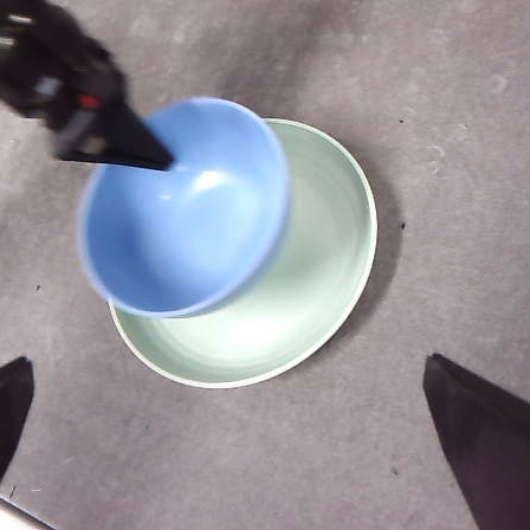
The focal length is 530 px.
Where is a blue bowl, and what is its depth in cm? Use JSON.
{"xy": [173, 240], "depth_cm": 37.4}
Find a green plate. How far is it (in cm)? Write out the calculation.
Location: (244, 343)
Endpoints: (171, 378), (355, 163)
Span in the image = sqrt((355 - 171)^2 + (378 - 163)^2) = 283 px
True span: about 18.3 cm
Distance = focal length * true span / span in the image = 530 * 18.3 / 283 = 34.3 cm
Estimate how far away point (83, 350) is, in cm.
40.9
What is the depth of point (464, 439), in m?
0.104
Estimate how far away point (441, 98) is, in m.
0.373
